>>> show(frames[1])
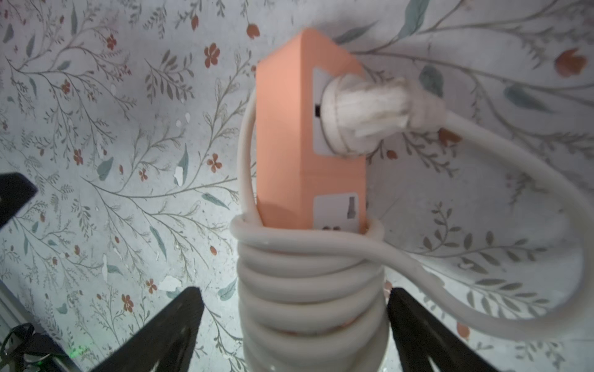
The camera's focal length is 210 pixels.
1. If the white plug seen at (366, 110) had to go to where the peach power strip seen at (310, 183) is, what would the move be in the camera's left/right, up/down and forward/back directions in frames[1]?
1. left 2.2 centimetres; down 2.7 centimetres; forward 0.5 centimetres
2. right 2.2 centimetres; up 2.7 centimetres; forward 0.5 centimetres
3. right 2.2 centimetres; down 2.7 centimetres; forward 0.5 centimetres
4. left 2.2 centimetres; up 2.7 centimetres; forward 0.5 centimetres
1. left 2.2 centimetres; down 2.7 centimetres; forward 0.5 centimetres
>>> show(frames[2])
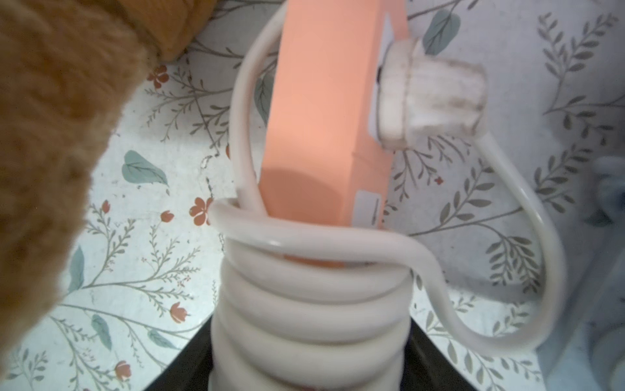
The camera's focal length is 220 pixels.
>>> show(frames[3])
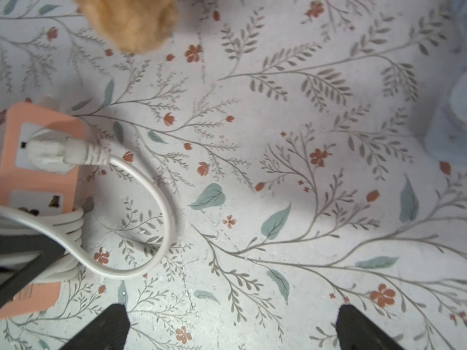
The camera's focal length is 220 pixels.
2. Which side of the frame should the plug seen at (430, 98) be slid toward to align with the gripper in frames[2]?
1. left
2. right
1. left
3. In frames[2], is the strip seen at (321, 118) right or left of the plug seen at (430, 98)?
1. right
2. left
2. left
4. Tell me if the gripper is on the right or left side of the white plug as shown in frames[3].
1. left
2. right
2. right
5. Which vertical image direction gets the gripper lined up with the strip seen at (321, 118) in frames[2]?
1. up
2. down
1. up
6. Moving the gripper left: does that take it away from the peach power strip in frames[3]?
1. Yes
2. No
2. No
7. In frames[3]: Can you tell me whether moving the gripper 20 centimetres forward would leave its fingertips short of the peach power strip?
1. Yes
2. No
2. No
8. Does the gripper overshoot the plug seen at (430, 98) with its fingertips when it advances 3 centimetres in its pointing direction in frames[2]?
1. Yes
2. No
1. Yes
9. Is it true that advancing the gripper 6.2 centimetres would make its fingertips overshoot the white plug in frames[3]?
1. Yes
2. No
2. No
